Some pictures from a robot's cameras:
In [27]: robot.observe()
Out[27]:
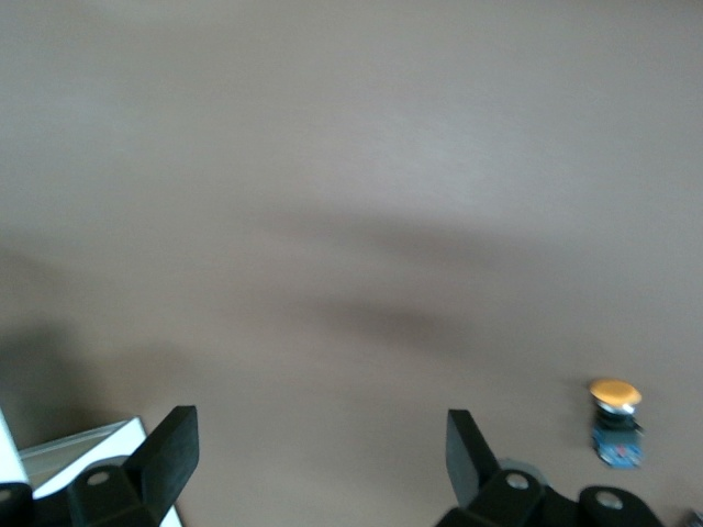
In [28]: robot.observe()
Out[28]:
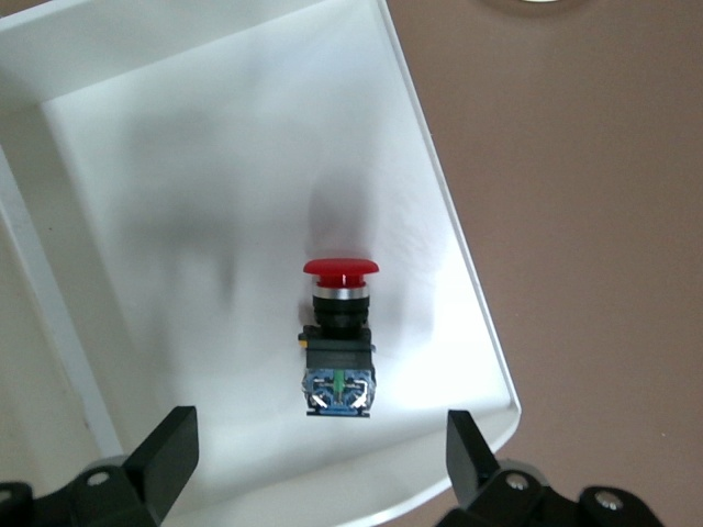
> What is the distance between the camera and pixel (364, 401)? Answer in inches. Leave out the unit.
8.5
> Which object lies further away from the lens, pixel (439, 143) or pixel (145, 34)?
pixel (439, 143)
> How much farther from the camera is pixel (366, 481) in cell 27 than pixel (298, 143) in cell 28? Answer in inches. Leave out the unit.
10.4
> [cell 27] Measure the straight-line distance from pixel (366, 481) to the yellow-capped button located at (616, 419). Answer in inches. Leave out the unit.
11.0
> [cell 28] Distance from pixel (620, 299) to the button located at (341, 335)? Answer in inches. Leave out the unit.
11.4
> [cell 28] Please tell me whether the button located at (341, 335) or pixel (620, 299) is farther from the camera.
pixel (620, 299)
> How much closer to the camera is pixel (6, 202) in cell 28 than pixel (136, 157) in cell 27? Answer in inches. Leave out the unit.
11.1
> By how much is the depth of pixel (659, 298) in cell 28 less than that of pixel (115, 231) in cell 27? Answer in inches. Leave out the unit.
5.4
